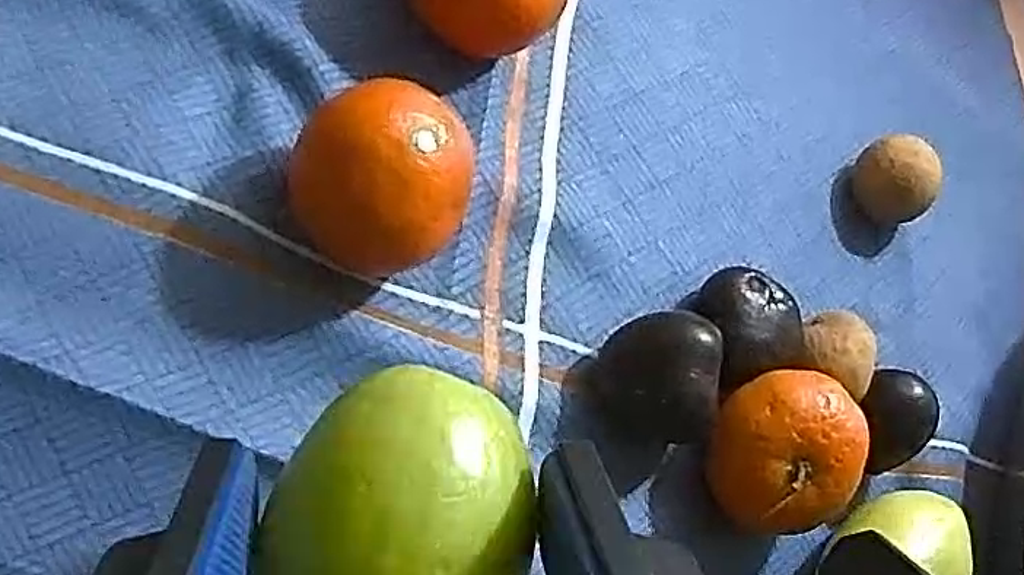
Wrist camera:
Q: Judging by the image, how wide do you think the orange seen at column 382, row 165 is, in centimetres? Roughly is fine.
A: It measures about 3 centimetres.
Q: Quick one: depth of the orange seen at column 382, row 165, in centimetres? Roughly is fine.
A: Maybe 15 centimetres.
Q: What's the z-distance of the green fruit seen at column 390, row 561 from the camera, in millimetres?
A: Around 101 millimetres.
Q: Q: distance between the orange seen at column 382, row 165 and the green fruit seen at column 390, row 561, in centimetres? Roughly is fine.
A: Close to 7 centimetres.
